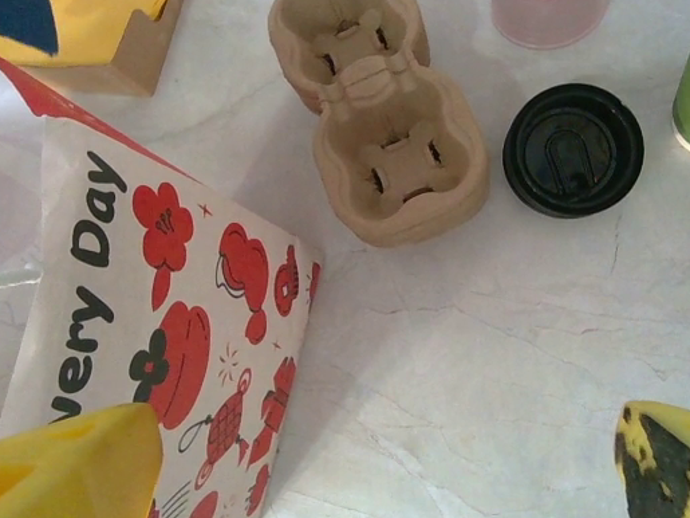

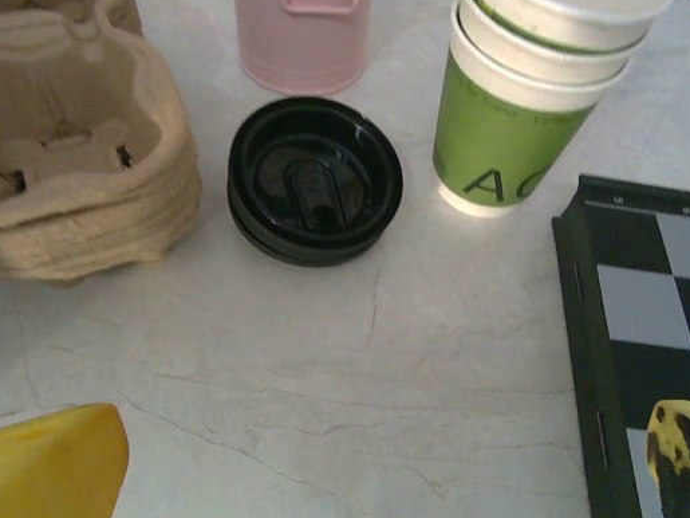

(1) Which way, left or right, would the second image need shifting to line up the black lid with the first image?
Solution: Right.
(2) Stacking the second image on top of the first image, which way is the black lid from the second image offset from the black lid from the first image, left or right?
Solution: Left.
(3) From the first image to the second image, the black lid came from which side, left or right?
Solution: Right.
